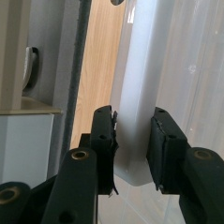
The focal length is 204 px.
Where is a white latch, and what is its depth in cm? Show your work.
Pixel: (133, 126)
Edge pixels: (122, 88), (156, 93)
Size in pixels = √((156 - 122)² + (93 - 88)²) = 34 px
Actual size ≈ 1.7 cm
Depth = focal length × actual size / size in pixels = 204 × 1.7 / 34 = 10.2 cm
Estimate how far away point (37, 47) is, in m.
1.849
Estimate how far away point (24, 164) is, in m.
1.465
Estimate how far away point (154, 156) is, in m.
0.089
